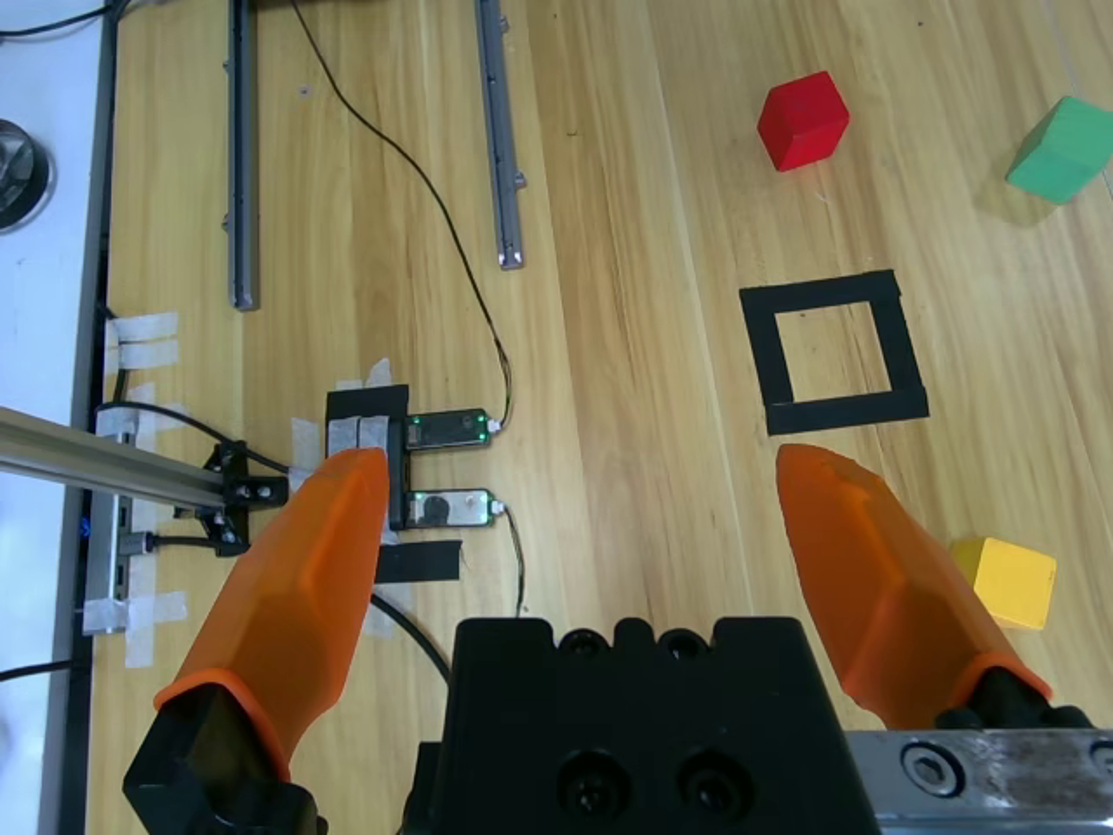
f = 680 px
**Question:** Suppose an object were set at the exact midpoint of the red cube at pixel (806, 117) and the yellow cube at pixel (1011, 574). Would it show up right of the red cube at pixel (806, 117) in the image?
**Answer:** Yes.

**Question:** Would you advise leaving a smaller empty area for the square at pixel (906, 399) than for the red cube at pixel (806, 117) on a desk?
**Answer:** No.

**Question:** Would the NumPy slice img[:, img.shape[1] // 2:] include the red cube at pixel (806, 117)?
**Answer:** Yes.

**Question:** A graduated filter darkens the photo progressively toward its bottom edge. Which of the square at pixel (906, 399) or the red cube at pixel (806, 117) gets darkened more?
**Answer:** The square.

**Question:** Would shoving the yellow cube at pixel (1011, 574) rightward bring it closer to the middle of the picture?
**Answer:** No.

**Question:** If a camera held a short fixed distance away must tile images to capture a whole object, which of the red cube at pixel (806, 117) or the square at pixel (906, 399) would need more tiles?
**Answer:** The square.

